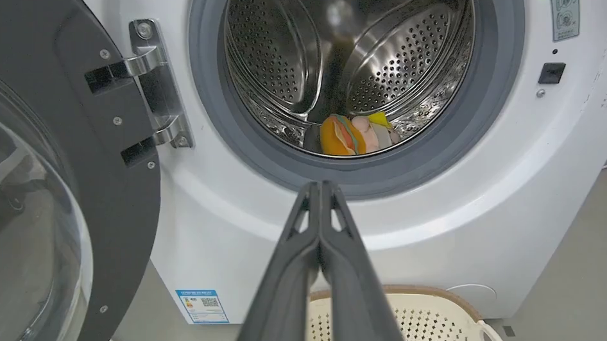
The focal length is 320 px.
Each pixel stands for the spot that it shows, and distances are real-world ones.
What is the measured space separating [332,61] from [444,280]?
49.8cm

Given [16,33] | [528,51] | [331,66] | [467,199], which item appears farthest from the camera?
[331,66]

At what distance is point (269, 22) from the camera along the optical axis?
660mm

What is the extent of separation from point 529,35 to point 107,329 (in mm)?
531

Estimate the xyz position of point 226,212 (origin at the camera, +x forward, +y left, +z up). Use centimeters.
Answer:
(43.4, 10.6, -5.8)

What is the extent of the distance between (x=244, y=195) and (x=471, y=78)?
320 millimetres

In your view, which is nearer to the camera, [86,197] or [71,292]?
[71,292]

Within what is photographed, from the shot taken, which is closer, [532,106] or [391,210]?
[532,106]

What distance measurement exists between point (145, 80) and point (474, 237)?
0.454 m

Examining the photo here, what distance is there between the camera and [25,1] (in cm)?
22.0

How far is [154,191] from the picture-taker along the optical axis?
34.7 centimetres

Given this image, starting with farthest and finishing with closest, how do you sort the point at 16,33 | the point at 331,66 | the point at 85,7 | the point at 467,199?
the point at 331,66, the point at 467,199, the point at 85,7, the point at 16,33

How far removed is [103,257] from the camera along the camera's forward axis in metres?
0.313

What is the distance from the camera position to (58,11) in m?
0.237

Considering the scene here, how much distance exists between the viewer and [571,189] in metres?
0.364

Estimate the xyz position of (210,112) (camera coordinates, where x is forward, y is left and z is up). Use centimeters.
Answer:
(36.3, 10.6, 6.6)

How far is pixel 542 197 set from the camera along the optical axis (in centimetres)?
37.4

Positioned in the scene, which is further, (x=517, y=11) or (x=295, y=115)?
(x=295, y=115)

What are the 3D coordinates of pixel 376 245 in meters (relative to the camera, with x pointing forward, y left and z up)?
(0.448, -0.105, -0.110)

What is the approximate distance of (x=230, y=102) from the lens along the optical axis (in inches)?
14.47

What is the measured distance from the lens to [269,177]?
411 mm

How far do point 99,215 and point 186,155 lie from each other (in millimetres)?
123

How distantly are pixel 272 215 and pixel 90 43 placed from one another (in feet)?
0.927
